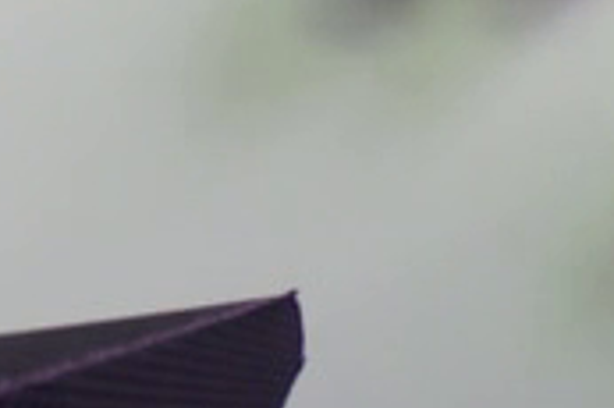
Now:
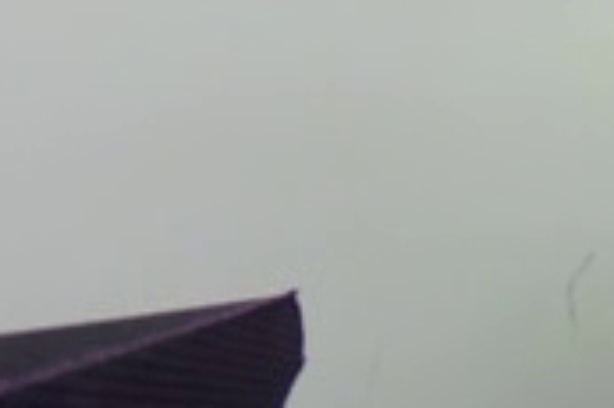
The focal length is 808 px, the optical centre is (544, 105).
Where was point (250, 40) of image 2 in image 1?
[29, 272]
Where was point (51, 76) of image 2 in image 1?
out of view
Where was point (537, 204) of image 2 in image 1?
out of view
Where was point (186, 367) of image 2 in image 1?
on the gripper
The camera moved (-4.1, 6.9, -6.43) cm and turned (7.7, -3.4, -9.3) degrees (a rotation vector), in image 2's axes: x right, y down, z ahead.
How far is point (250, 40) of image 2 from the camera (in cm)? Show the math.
Match in image 1: (29, 272)
Lens distortion: too large to triangulate
Estimated depth ≈ 25.1 cm
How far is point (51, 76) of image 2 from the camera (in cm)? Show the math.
Match in image 1: out of view, so can't triangulate
Estimated depth ≈ 25.7 cm
